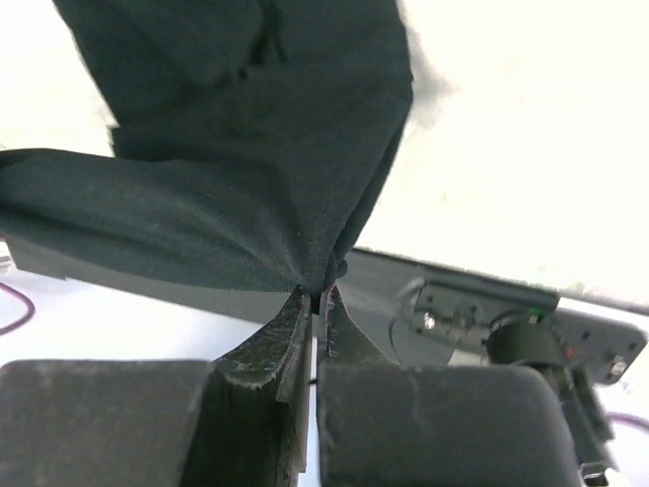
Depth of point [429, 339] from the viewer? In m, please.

0.394 meters

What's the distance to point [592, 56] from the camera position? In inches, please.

10.2 inches

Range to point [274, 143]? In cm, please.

29.6 centimeters

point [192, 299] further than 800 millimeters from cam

no

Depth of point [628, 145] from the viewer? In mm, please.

280 millimeters

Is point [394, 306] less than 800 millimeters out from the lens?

yes

